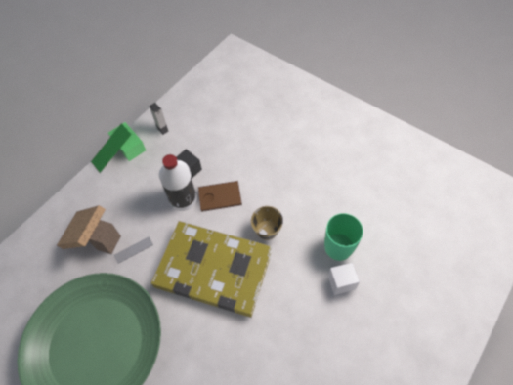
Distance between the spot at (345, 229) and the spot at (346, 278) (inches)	4.7
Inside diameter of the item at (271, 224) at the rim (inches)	2.6
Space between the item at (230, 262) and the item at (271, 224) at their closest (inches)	0.6
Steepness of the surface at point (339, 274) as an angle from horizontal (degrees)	1
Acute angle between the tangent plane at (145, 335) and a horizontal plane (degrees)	29
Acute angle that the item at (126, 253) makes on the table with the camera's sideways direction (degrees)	30
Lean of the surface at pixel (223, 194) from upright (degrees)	90
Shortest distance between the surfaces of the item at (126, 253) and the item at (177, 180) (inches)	3.3
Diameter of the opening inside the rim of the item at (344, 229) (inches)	2.8
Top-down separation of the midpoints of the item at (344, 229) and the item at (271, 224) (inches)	6.4
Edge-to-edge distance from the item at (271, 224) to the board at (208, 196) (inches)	2.2
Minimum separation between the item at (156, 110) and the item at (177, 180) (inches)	6.4
